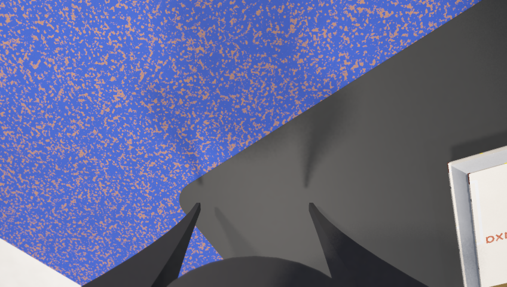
Prompt: how much do i slide the jaws over and up or down so they're lined up on the spot at pixel (454, 107)
(in cm)
Response: right 12.3 cm / up 6.2 cm

Prompt: How much reach is still needed along the approach axis to get level with the spot at pixel (181, 17), in cm?
Response: 1.2 cm

Prompt: Which side of the fingers is the spot at pixel (181, 17) on, and how far over, in cm?
Response: left 4.2 cm

Prompt: Which way to the spot at pixel (414, 135) from the tool tip, left or right?
Response: right

